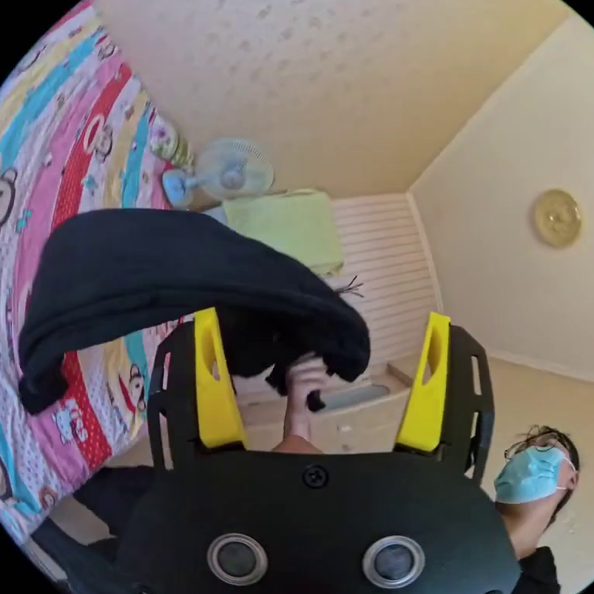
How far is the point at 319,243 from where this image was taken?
2.474 metres

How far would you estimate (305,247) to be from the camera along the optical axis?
2.437 metres

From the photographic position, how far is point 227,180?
4.481 ft

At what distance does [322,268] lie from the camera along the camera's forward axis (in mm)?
2586

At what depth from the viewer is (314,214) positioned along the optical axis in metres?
2.496
